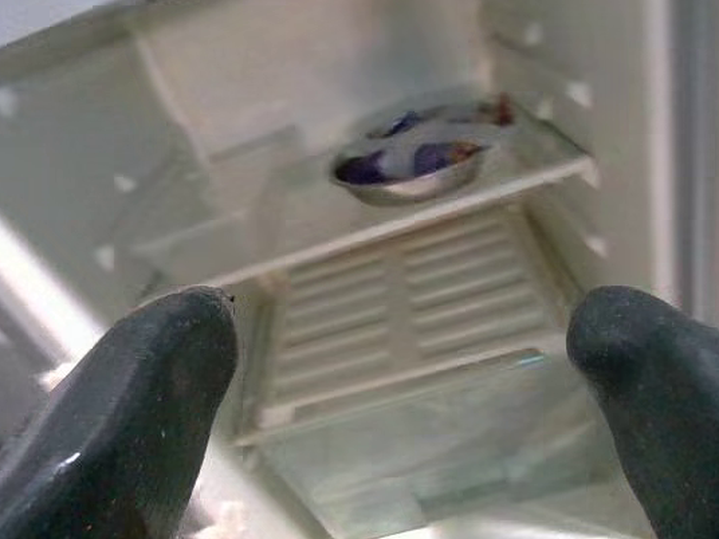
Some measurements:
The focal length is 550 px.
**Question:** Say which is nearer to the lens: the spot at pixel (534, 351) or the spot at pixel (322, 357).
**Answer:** The spot at pixel (534, 351).

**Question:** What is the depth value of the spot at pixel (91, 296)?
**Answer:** 40.6 cm.

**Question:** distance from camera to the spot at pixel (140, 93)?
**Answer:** 56.6 cm.

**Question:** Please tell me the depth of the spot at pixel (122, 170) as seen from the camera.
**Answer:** 49.4 cm.

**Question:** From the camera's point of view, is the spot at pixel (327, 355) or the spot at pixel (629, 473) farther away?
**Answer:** The spot at pixel (327, 355).

